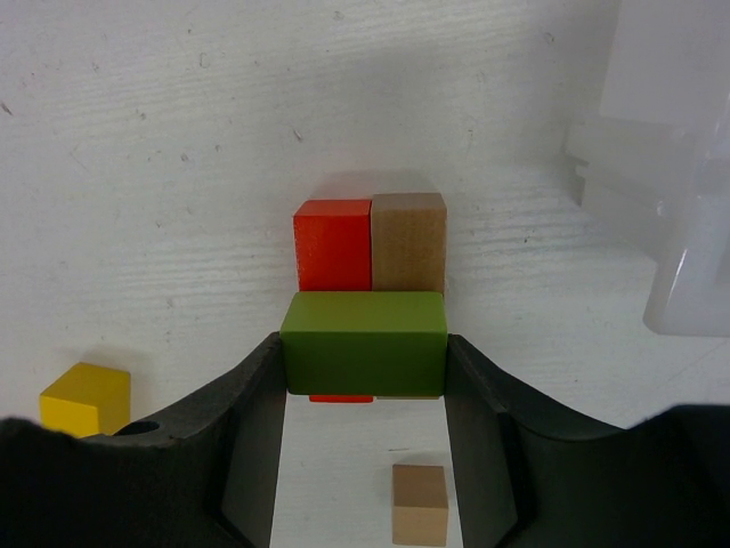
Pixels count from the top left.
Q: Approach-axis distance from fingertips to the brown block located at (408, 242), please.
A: 0.023 m.
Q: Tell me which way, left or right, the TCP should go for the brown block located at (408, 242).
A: Right.
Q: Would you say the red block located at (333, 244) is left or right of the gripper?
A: Left.
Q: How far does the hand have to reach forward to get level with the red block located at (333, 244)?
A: 0.023 m.
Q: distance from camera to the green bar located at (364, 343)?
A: 0.137 m.
